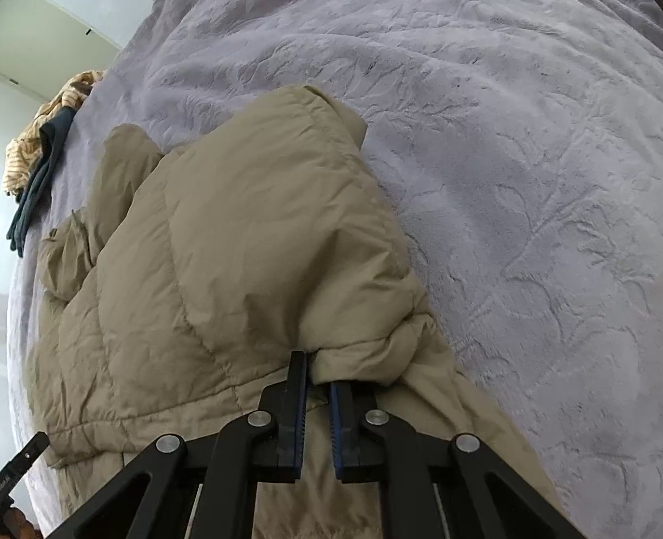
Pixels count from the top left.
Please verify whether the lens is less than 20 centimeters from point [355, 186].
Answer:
yes
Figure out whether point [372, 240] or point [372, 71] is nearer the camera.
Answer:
point [372, 240]
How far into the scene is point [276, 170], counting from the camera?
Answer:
12.2 centimeters
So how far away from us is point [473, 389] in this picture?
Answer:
10.2 centimeters
